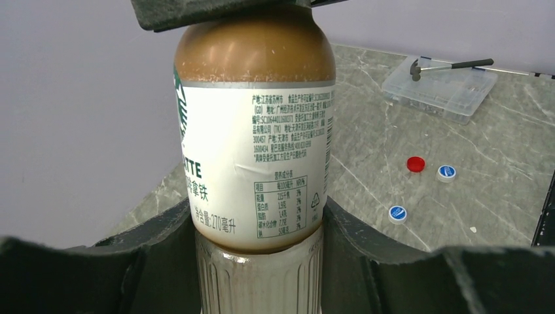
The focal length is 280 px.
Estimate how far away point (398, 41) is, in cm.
82.3
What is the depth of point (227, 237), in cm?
8.8
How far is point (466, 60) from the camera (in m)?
0.744
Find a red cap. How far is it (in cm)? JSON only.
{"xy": [415, 161], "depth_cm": 55.9}
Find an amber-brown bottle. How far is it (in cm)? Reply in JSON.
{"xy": [255, 63], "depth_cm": 7.1}
